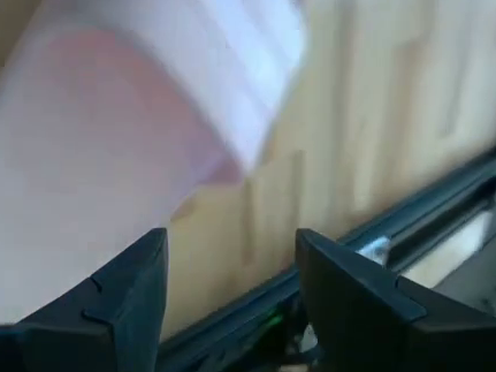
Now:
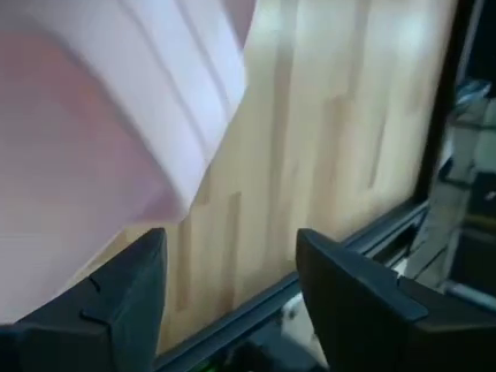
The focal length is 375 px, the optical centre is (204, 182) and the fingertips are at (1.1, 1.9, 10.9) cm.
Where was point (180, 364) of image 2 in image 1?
[245, 313]
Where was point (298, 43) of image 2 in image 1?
out of view
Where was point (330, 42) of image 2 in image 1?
out of view
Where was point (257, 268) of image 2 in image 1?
[321, 223]
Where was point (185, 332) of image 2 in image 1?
[251, 283]
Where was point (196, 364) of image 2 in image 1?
[261, 313]
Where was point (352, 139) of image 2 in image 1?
[427, 86]
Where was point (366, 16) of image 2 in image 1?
out of view
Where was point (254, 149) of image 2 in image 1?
[317, 105]
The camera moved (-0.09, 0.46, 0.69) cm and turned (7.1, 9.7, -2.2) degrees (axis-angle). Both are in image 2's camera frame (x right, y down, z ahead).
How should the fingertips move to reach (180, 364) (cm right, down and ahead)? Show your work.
Same point in image 1: (245, 313)
Lens distortion: small
With the camera's turn undone = (245, 313) rotated by (-7.1, -9.7, 2.2) degrees = (176, 368)
Disparity in x = 176 - 180 = -4 px, too small to triangulate
Depth ≈ 24.4 cm
Right of the camera = (x - centre x) · depth / focal length = (180 - 204) · 24.4 / 375 = -1.6 cm
Down from the camera = (y - centre y) · depth / focal length = (364 - 182) · 24.4 / 375 = 11.8 cm
Offset = (right, down, depth) - fingertips = (-1.6, 11.8, 24.4) - (1.1, 1.9, 10.9) = (-2.7, 9.9, 13.5) cm
If I closed now, would that point be between the fingertips? no
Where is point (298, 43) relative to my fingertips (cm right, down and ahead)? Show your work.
Same point in image 1: out of view, so can't triangulate
Depth ≈ 24.1 cm
Right of the camera = (x - centre x) · depth / focal length = (298 - 204) · 24.1 / 375 = 6.0 cm
Down from the camera = (y - centre y) · depth / focal length = (43 - 182) · 24.1 / 375 = -8.9 cm
Offset = (right, down, depth) - fingertips = (6.0, -8.9, 24.1) - (1.1, 1.9, 10.9) = (4.9, -10.8, 13.2) cm
If I closed now, would that point be between the fingertips? no
